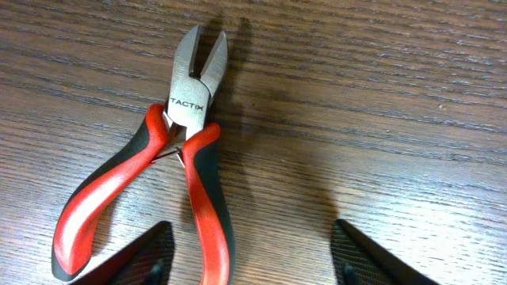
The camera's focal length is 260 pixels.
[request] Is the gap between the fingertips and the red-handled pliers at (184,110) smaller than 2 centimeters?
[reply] No
